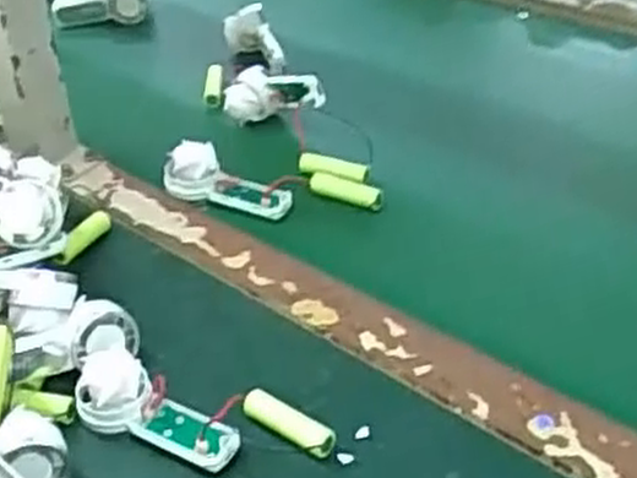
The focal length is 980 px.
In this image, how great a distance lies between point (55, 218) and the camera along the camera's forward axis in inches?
23.10

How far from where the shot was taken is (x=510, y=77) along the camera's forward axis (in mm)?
804

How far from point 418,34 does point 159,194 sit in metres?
0.295

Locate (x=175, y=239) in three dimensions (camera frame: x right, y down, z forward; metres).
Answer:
(-0.097, 0.001, 0.665)

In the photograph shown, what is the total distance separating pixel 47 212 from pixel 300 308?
0.531 ft

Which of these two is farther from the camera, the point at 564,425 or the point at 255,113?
the point at 255,113

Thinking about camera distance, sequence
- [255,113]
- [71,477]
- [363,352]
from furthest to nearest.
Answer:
[255,113], [363,352], [71,477]

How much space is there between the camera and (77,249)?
2.077 ft

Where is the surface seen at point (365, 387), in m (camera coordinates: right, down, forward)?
(0.025, 0.081, 0.546)

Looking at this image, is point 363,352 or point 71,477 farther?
point 363,352

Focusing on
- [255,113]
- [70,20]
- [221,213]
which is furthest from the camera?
[70,20]

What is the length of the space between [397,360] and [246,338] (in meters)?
0.086

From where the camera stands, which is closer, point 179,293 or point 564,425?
point 564,425

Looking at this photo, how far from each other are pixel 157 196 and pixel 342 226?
0.451 feet

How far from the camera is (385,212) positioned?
674 mm

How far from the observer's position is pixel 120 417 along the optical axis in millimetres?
522

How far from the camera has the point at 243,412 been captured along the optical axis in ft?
1.704

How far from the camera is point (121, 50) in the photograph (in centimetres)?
95.4

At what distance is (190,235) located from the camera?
0.665 m

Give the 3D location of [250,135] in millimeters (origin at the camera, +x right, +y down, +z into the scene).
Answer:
(-56, -85, 803)

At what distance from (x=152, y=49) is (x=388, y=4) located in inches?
8.94

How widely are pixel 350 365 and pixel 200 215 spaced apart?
184 mm

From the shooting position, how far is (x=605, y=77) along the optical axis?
0.778 m
